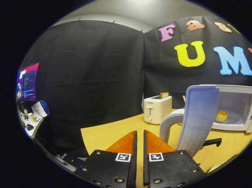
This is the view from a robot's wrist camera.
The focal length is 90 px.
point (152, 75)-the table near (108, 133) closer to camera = table near (108, 133)
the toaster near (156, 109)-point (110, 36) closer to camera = toaster near (156, 109)
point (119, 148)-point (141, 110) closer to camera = point (119, 148)
